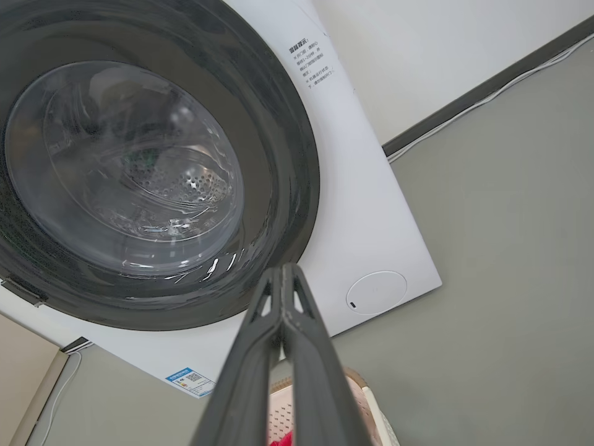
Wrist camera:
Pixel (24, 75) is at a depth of 289 mm.
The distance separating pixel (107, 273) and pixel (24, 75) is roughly 285 mm.
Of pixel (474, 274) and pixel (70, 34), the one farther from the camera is pixel (474, 274).
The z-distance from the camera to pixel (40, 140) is 351 mm.
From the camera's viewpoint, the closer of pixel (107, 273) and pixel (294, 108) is pixel (294, 108).
